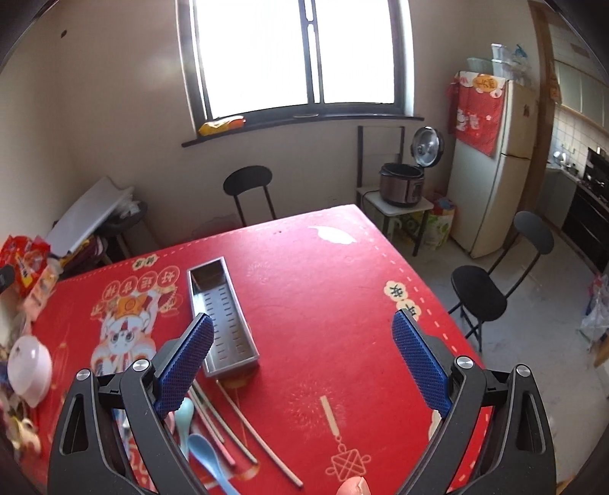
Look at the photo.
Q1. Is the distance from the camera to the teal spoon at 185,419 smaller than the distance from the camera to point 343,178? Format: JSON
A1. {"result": true}

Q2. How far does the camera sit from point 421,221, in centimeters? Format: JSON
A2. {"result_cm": 146.6}

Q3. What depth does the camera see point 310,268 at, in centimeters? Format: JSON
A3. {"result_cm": 54.5}

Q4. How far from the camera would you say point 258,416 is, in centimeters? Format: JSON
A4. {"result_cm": 29.9}

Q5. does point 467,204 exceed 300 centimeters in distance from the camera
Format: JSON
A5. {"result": false}

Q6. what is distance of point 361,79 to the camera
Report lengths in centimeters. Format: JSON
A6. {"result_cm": 122.4}

